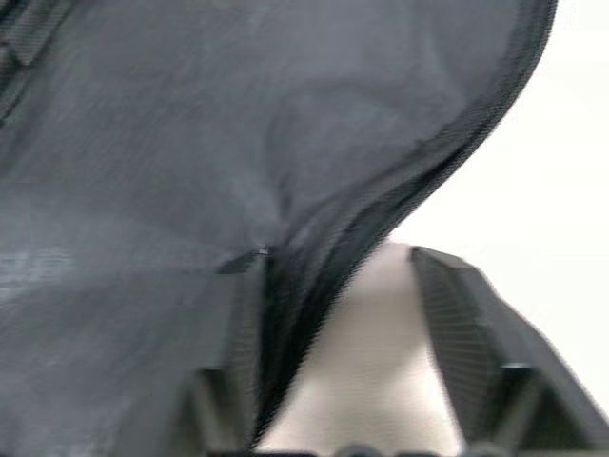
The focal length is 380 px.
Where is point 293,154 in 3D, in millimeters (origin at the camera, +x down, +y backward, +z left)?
(-20, -102, 2)

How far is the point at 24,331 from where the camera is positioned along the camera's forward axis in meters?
0.090

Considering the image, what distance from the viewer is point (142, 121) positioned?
0.344 ft

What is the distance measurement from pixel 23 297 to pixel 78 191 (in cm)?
2.9

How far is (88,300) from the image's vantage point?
93 millimetres

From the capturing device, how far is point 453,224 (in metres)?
0.110

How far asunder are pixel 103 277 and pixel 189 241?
0.023 m

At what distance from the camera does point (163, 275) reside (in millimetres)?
94

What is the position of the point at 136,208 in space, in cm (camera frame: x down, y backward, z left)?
(-0.5, -9.8, 4.3)

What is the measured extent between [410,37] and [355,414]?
109 millimetres

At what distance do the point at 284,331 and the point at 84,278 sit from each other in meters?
0.053

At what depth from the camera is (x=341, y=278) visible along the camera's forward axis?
89 millimetres

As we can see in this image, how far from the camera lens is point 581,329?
9.9cm

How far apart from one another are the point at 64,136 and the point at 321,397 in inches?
3.89

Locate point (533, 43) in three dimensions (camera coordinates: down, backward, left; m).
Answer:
(-0.059, -0.118, -0.075)

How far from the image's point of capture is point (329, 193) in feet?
0.321

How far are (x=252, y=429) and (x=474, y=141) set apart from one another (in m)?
0.093

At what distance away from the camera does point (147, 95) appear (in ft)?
0.352
